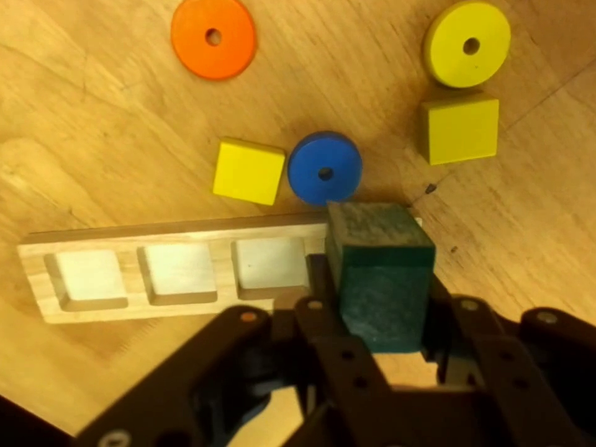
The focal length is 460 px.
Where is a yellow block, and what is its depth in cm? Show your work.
Position in the image: (249, 172)
Opposite edges: (216, 165), (280, 178)
Apparent span = √((280 − 216)² + (178 − 165)²) = 65 px
Real span ≈ 3.2 cm
Distance = focal length × real span ÷ apparent span = 460 × 3.2 ÷ 65 = 22.6 cm
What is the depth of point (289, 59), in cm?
21.5
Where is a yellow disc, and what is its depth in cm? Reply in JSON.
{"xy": [468, 44], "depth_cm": 20.8}
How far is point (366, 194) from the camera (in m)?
0.247
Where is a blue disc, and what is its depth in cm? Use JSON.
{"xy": [325, 168], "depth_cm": 23.4}
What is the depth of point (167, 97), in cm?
22.2
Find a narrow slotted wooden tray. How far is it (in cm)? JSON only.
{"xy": [224, 264], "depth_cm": 25.1}
